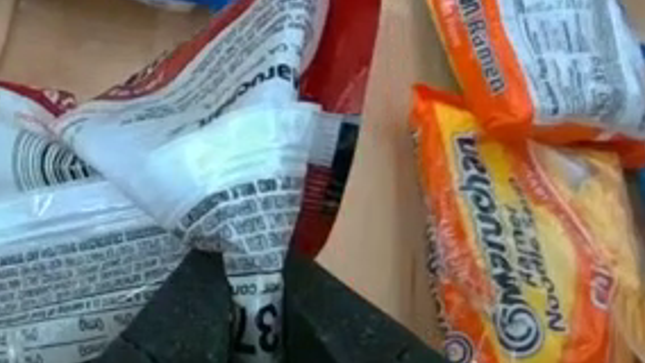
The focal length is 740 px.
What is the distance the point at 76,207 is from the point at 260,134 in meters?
0.033

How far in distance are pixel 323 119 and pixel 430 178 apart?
0.633 feet

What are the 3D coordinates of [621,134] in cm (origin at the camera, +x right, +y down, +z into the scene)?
(12.8, -2.1, 35.0)

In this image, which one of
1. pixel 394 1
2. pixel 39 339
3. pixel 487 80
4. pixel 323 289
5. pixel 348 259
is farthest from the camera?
pixel 394 1

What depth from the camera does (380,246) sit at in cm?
30.2

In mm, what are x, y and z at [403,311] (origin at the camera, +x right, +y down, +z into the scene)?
(29, 50, 297)

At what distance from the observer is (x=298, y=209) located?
0.110m

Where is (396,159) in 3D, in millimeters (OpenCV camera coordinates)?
(30, -9, 322)

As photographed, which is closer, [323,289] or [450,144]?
[323,289]

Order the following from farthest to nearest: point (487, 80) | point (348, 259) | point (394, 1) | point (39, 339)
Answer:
point (394, 1), point (487, 80), point (348, 259), point (39, 339)

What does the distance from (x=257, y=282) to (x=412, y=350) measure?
0.079 ft

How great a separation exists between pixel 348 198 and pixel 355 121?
0.589 ft

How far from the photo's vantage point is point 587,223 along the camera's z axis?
1.058ft

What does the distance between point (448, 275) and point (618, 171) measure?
0.113m

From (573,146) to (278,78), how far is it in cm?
25.8

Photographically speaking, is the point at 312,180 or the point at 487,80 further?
the point at 487,80

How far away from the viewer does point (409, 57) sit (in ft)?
1.142

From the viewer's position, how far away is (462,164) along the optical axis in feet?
0.997

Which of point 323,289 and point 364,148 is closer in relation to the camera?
point 323,289

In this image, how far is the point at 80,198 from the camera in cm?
11.3

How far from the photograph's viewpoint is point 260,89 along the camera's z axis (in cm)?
10.9

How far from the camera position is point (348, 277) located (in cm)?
28.8

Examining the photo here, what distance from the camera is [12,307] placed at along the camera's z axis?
4.40 inches
